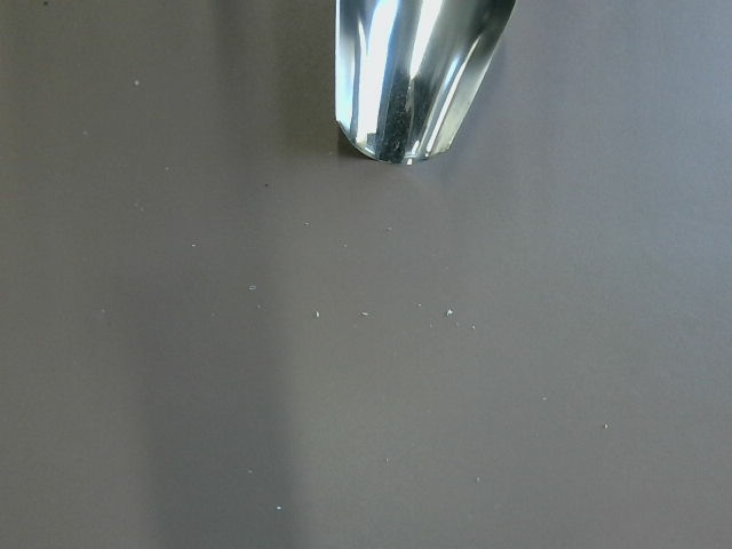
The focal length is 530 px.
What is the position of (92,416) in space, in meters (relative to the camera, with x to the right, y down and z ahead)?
(-0.167, 0.087, 0.320)

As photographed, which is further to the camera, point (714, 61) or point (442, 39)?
point (714, 61)

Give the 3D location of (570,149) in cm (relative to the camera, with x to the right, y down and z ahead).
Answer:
(12.3, -7.5, 32.1)

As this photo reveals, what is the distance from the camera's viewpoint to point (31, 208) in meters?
0.315

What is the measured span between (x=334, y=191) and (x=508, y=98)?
0.389 feet

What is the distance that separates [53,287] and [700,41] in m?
0.419

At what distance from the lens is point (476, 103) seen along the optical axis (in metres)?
0.318

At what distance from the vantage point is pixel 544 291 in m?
0.324

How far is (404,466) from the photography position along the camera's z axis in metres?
0.327

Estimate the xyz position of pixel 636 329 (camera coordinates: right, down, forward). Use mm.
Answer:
(166, 35, 327)

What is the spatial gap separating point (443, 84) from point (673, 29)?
0.491ft

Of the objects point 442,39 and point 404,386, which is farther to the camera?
point 404,386

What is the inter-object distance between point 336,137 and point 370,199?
42 millimetres

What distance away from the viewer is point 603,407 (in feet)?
1.077

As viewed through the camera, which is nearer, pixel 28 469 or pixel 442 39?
pixel 442 39

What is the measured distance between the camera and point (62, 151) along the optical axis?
314mm

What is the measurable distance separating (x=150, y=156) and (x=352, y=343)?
0.542 feet

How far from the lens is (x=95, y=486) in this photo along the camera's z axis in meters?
0.322

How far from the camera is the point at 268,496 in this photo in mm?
325

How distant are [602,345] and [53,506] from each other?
0.351m

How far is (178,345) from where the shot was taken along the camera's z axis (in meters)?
0.320
